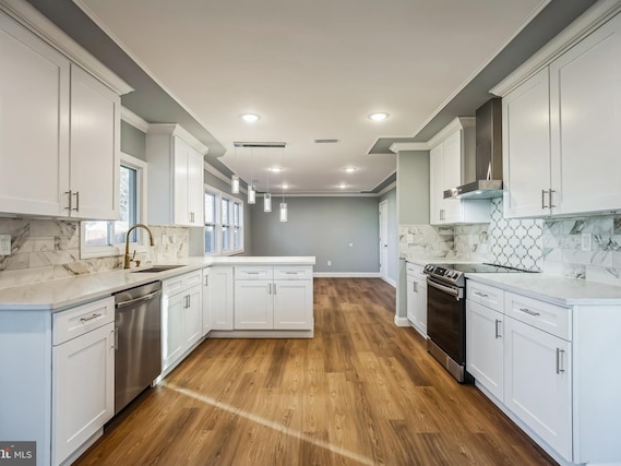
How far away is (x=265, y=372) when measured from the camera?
2892mm

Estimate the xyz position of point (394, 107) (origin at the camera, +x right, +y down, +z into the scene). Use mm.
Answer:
(784, -1173, 3029)

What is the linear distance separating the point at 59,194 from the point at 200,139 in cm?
224

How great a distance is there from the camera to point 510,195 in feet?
8.48

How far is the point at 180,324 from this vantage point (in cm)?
301

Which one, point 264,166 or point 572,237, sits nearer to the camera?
point 572,237

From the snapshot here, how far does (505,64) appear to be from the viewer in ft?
7.53

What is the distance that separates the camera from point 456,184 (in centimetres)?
350

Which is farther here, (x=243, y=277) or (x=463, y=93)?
(x=243, y=277)

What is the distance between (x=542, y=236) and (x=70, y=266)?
12.2 ft

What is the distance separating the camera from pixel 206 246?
581cm

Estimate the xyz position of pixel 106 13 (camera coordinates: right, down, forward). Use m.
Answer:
(-1.10, -1.18, 1.74)

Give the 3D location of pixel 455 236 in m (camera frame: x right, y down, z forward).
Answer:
(1.90, 0.04, 4.26)

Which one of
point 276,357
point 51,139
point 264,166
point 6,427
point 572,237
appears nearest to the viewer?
point 6,427

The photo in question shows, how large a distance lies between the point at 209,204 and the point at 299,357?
3665mm

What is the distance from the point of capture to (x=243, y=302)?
3735mm

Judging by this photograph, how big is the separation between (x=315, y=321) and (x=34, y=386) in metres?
3.37

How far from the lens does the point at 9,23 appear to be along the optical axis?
159cm

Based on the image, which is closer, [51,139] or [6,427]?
[6,427]

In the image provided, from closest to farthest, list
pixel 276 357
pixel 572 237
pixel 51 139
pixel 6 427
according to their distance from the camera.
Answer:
pixel 6 427, pixel 51 139, pixel 572 237, pixel 276 357

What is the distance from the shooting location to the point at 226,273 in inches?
147

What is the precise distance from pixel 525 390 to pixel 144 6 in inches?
120

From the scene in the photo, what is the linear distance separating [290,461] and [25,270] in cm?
200
